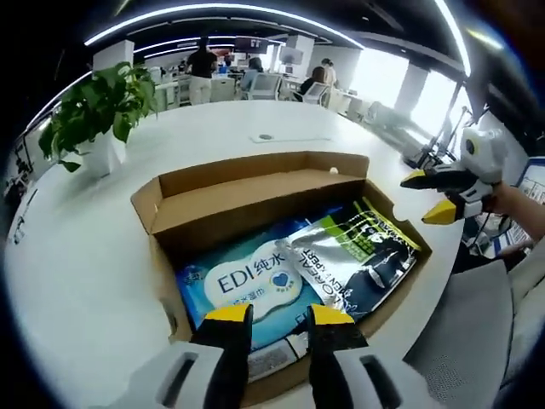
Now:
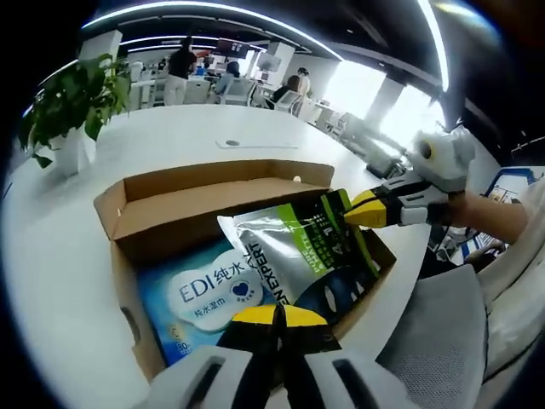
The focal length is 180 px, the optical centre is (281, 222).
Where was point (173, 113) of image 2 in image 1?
[201, 112]
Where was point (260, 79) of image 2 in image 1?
[284, 73]
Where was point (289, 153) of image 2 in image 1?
[323, 145]
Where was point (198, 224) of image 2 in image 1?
[238, 216]
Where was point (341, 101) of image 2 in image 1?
[368, 90]
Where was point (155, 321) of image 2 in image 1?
[192, 312]
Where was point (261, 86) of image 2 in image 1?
[287, 79]
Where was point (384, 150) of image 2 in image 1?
[416, 139]
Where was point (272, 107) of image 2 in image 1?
[300, 100]
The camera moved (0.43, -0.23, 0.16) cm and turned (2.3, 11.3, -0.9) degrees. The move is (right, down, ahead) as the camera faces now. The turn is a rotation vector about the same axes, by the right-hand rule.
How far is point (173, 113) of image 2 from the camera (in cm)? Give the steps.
In image 1: (201, 112)
Lens distortion: too large to triangulate
Depth by eye ≈ 57.0 cm
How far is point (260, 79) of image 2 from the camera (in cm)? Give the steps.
In image 1: (284, 73)
Lens distortion: too large to triangulate
Depth by eye ≈ 267.7 cm
